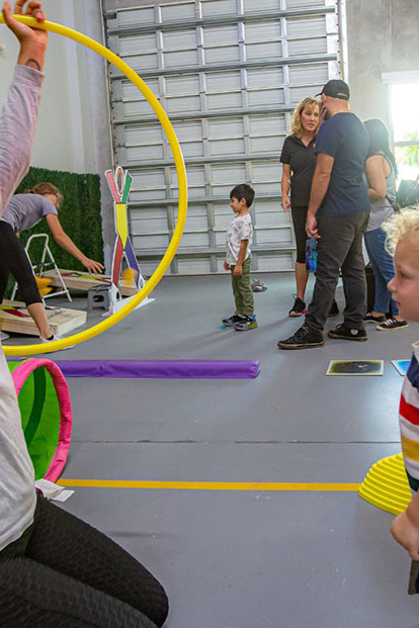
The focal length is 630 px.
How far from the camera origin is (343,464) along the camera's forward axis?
9.02ft

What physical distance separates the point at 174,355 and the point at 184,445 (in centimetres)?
179

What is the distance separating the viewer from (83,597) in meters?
1.47

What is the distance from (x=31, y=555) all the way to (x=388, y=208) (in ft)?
14.2

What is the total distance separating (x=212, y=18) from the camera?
9875mm

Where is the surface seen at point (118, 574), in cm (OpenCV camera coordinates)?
(-24, 70, 173)

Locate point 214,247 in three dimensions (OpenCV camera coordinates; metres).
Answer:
(0.07, -1.10, 10.37)

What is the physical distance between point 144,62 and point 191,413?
8163 millimetres

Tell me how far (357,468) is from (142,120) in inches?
342

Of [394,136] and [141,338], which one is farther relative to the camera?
[394,136]

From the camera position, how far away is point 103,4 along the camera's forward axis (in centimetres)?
1022

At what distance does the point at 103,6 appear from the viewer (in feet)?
33.5

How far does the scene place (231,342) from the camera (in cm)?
518

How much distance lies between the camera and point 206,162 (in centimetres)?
1020

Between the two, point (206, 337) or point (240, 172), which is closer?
point (206, 337)

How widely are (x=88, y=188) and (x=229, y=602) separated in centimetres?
902

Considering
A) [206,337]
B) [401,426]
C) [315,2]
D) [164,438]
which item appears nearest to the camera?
[401,426]

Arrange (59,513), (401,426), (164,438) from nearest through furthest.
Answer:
(401,426)
(59,513)
(164,438)

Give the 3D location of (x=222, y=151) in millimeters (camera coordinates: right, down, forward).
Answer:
(207, -2669, 10244)

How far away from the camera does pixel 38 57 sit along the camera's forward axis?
1.75 m

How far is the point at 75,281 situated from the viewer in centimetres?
774

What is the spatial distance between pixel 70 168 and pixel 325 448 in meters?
8.36

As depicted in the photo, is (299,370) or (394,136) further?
(394,136)
